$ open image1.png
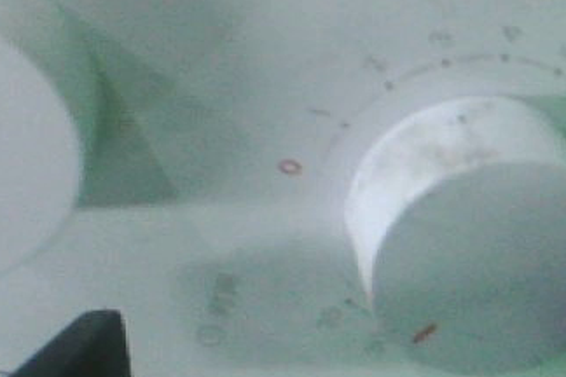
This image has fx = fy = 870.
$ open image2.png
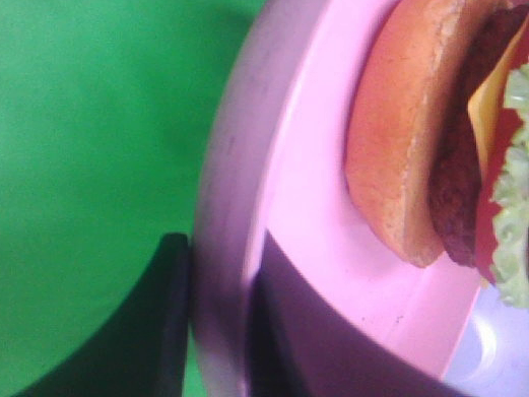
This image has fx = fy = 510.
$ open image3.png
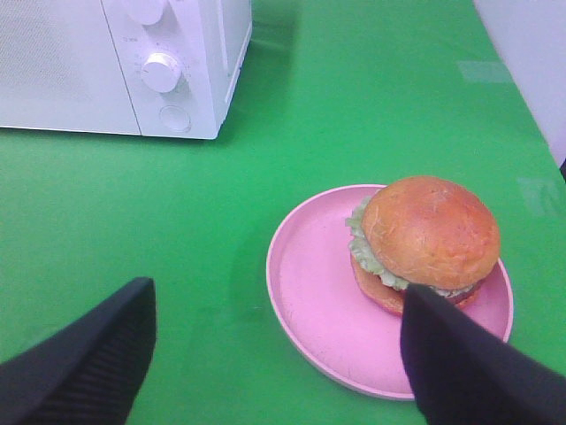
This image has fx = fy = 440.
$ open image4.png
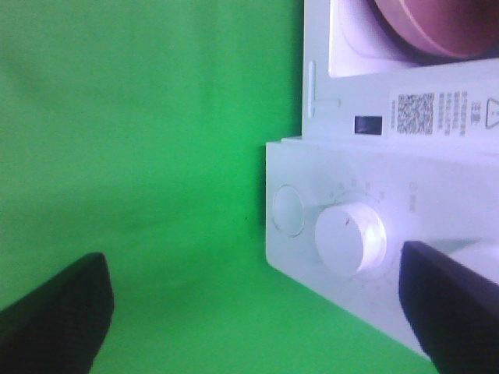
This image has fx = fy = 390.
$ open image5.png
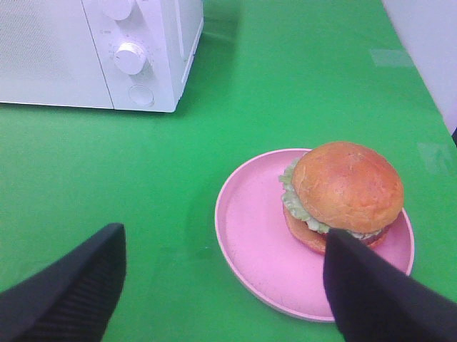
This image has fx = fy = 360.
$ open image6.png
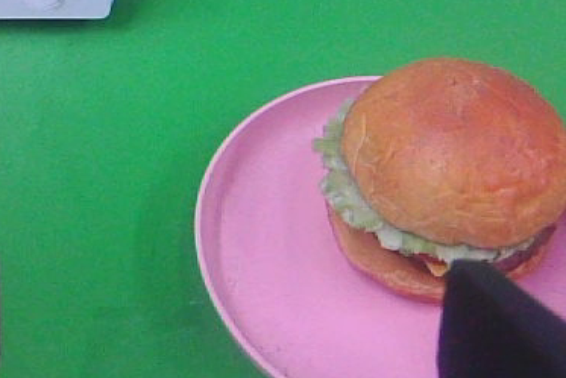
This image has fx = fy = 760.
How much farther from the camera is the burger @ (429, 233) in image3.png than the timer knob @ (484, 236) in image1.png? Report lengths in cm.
21.2 cm
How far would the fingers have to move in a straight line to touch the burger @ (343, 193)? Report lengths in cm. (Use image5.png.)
22.8 cm
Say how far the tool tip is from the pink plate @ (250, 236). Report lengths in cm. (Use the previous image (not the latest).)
28.4 cm
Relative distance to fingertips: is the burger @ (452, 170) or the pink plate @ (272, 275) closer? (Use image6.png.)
the burger
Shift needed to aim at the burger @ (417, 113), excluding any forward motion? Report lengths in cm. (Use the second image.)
5.8 cm to the right; 2.8 cm up
